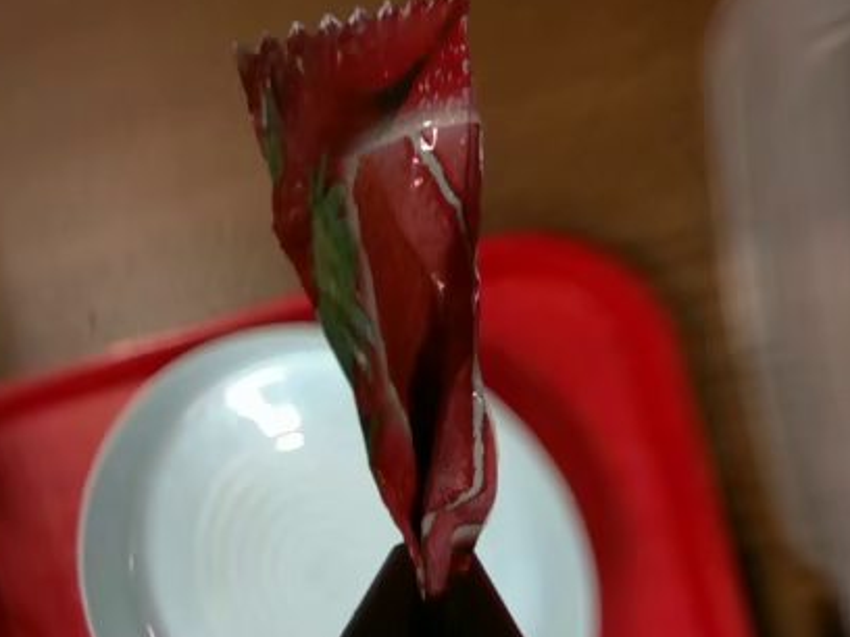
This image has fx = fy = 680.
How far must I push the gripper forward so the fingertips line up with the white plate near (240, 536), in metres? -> 0.121 m in the pointing direction.
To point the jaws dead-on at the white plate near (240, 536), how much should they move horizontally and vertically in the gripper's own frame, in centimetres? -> Go 7.1 cm to the left and 10.1 cm down.
